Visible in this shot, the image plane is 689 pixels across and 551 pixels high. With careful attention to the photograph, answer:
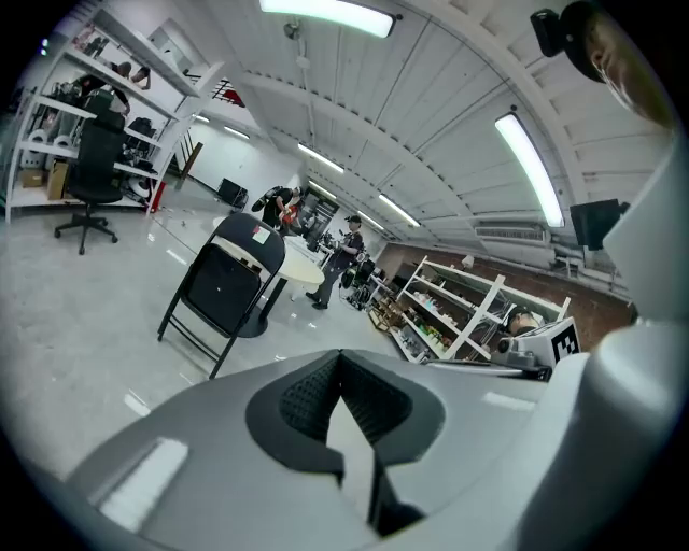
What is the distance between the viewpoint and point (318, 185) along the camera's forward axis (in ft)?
16.825

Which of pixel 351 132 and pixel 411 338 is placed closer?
pixel 351 132

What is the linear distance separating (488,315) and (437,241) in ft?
11.058

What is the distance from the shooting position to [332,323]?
2.429 meters

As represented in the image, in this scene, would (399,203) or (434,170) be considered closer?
(434,170)

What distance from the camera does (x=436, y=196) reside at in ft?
9.070

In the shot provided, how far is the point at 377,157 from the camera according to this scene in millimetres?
2772

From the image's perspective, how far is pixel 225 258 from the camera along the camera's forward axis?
0.766 meters

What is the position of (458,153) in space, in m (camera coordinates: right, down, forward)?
(1.564, -1.562, 1.550)

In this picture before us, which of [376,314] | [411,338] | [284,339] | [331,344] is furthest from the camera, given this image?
[376,314]

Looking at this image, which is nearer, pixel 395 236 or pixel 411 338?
pixel 411 338

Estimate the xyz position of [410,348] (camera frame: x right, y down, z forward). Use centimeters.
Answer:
(137.1, 143.1, 276.7)

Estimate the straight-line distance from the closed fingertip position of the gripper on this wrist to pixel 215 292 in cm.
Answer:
95.2

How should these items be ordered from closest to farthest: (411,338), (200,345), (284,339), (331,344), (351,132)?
(200,345) → (284,339) → (331,344) → (351,132) → (411,338)

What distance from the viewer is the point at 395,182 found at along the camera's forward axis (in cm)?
324.1

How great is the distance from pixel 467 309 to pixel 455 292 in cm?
71.2

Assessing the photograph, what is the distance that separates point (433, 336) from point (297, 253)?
265.6 cm

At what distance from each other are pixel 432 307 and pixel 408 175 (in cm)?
257.9

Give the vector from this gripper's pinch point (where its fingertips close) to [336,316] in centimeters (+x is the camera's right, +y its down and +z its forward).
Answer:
(-3.9, 71.4, 264.3)

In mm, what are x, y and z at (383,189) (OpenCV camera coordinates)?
(1194, -2174, 3911)

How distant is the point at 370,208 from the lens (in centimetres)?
539.5

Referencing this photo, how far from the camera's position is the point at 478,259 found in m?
2.860

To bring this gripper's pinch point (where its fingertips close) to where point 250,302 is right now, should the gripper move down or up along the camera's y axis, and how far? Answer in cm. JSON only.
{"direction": "down", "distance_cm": 10.4}

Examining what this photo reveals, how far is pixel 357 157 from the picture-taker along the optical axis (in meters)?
3.125

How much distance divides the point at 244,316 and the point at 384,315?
137.70 inches

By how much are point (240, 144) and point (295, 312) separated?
18.540ft

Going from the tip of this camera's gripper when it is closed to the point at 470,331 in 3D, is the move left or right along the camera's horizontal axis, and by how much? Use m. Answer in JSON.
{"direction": "right", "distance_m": 1.795}
